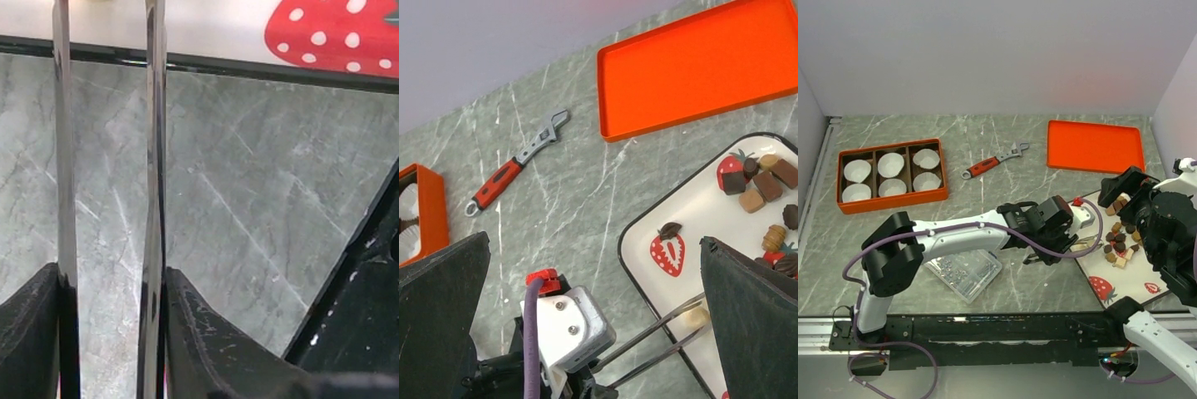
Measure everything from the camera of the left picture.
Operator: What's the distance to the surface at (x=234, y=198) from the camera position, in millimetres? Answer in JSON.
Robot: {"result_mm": 240}
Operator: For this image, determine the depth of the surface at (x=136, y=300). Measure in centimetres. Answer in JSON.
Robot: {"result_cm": 23.6}
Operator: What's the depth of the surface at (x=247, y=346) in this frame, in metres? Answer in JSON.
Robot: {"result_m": 0.088}
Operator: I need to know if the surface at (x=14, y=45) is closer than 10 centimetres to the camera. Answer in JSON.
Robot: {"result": false}
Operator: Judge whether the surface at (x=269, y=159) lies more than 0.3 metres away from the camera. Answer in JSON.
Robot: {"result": false}
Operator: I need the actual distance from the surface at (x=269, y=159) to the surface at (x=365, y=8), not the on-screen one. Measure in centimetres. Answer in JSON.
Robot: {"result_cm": 7.8}
